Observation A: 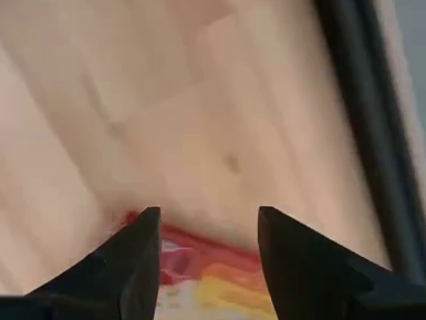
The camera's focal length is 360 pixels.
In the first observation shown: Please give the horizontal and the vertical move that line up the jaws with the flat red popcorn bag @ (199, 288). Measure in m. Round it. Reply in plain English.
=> The offset is 0.00 meters to the left and 0.06 meters down.
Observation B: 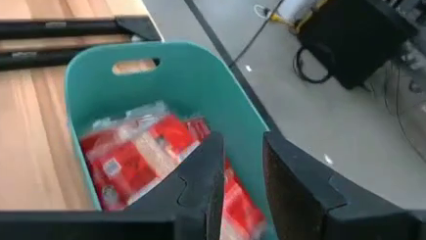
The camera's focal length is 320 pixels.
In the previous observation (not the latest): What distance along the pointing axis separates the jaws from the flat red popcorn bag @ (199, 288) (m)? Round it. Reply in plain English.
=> I'd say 0.04 meters.
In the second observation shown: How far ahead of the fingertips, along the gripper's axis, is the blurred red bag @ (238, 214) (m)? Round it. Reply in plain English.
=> The blurred red bag @ (238, 214) is 0.16 meters ahead.
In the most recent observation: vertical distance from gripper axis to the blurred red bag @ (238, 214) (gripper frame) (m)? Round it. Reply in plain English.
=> The blurred red bag @ (238, 214) is 0.18 meters down.
